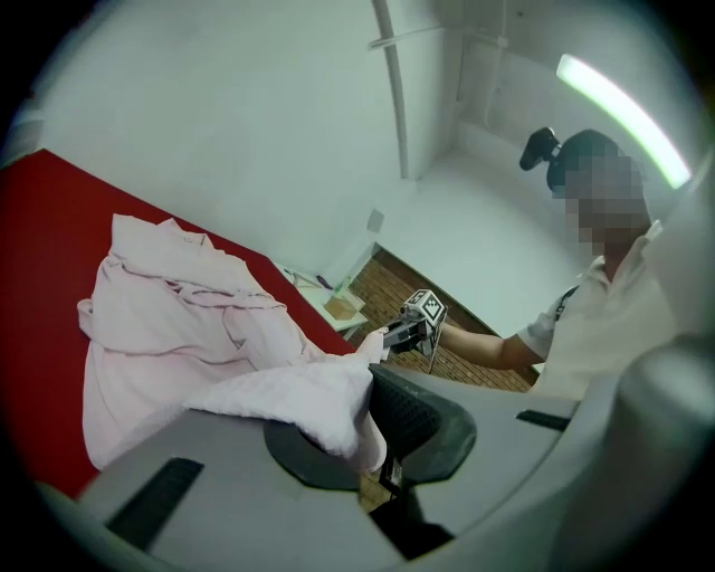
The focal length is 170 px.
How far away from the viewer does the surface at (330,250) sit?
roughly 5 feet
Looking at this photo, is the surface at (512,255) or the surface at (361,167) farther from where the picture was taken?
the surface at (512,255)
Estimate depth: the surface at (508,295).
roughly 4 feet
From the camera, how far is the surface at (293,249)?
roughly 4 feet
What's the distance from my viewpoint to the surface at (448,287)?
roughly 5 feet
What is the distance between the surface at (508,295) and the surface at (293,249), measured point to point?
roughly 6 feet
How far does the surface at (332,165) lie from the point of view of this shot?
roughly 3 feet
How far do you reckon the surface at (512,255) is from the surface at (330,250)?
roughly 6 feet
